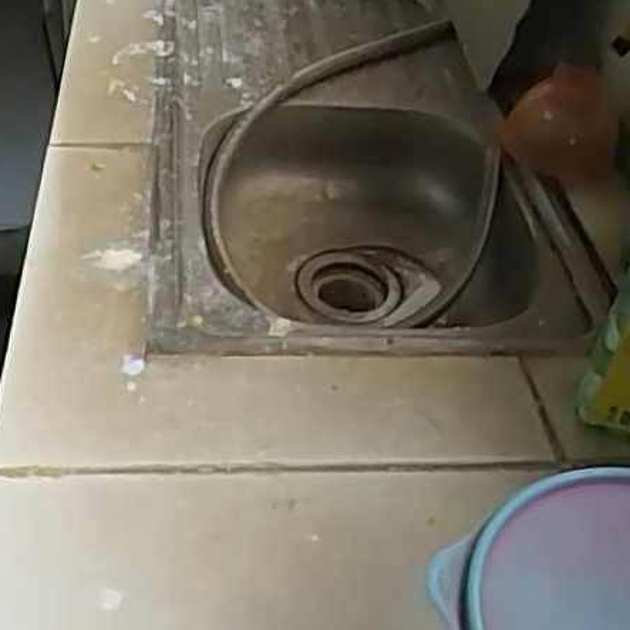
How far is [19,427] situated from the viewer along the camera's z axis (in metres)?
0.631

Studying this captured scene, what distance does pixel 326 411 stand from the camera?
670 millimetres

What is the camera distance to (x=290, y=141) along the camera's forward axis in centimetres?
103.2

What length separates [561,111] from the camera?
0.945 meters

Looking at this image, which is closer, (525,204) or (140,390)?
(140,390)

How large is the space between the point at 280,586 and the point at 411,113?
0.625m

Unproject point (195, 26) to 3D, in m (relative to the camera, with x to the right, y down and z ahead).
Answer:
(-0.151, -0.365, 1.133)

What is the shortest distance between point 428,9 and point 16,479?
95.4cm

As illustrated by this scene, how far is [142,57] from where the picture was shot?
1.046 m

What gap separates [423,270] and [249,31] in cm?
39.1

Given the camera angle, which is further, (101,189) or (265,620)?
(101,189)

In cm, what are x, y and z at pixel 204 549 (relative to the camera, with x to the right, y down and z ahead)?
(-7.0, 14.7, 57.5)

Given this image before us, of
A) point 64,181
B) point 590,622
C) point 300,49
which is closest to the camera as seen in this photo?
point 590,622

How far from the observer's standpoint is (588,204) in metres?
0.898

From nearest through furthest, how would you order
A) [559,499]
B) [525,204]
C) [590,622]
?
1. [590,622]
2. [559,499]
3. [525,204]

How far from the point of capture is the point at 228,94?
1.012 m

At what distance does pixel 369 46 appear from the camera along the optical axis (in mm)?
1099

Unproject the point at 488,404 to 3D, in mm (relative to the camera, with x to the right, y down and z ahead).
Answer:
(130, 67, 694)

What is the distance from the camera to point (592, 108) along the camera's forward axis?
94.0cm

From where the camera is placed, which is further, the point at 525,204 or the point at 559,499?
the point at 525,204

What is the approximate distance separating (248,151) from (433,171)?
212mm

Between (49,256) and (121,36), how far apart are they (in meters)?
0.423

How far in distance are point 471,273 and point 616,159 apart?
0.648 ft
